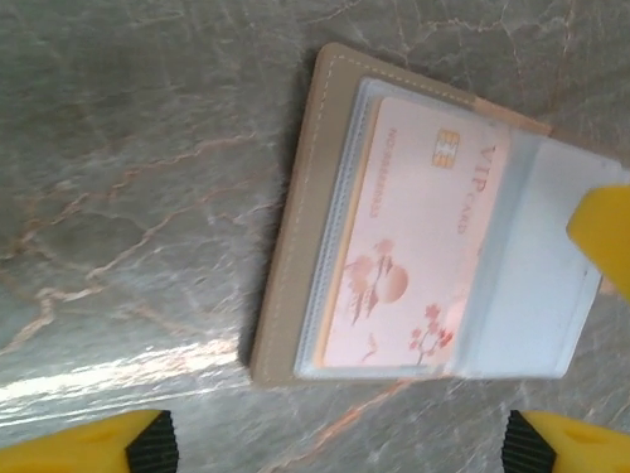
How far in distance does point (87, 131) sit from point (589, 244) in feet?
0.43

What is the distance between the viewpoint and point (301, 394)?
16.9cm

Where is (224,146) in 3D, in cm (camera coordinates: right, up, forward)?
(-2.5, 2.4, 13.7)

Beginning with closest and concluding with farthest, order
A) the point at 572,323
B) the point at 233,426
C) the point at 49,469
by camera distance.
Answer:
the point at 49,469
the point at 233,426
the point at 572,323

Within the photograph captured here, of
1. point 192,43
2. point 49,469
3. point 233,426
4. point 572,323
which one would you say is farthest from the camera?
point 572,323

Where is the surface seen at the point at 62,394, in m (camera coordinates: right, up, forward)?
(-0.069, -0.043, 0.135)

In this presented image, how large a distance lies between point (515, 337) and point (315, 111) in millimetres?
123

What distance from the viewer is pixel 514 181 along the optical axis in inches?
6.86

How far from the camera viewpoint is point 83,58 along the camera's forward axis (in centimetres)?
11.9

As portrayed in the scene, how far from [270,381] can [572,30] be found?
0.17 m

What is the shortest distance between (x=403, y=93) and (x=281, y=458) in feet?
0.42

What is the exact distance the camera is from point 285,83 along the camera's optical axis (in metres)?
0.14

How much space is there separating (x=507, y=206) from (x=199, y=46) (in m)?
0.12

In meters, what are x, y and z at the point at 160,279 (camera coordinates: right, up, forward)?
(-0.043, -0.012, 0.139)

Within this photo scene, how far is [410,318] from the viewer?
6.63 inches

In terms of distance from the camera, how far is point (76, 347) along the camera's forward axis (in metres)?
0.13

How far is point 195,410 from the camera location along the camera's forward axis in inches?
6.04

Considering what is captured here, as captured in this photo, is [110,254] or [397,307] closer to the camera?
[110,254]

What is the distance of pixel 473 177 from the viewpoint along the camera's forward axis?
0.543ft

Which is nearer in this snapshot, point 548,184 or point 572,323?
point 548,184

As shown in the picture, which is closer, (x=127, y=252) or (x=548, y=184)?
(x=127, y=252)

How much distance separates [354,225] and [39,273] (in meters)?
0.09

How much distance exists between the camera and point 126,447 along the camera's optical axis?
7.5cm
